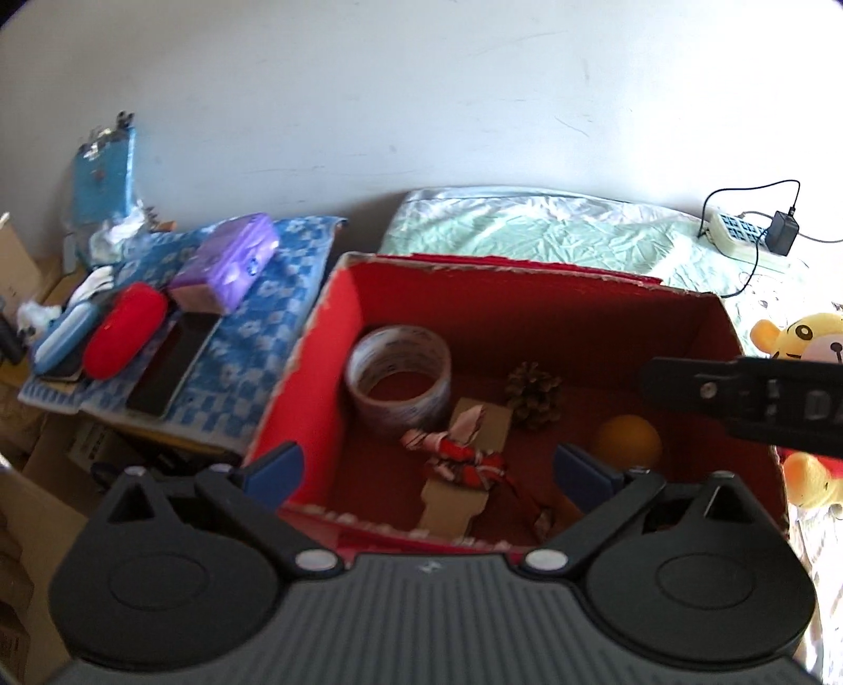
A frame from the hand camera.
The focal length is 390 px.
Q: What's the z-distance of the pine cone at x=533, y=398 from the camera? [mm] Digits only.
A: 307
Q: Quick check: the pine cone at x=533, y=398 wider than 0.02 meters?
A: yes
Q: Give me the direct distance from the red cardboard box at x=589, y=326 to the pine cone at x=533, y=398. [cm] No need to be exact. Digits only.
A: 7
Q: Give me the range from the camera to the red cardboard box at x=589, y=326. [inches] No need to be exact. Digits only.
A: 12
